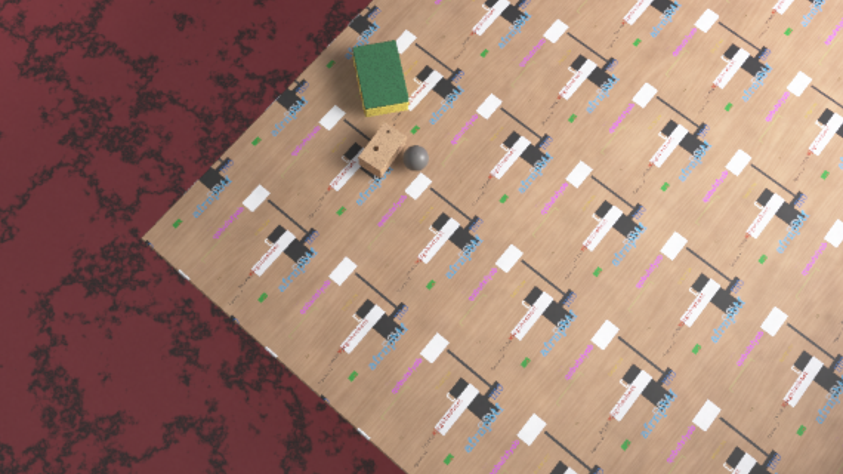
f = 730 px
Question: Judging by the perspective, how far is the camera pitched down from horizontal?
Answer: 73 degrees

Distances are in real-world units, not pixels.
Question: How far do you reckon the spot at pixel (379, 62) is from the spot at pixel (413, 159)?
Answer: 17.1 centimetres

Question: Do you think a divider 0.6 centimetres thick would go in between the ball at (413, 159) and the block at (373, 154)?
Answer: Yep

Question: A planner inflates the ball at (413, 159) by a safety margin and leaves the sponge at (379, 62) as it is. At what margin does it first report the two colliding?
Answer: 7.0 centimetres

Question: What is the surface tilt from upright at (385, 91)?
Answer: 90 degrees

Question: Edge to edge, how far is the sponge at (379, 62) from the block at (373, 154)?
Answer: 2.6 centimetres

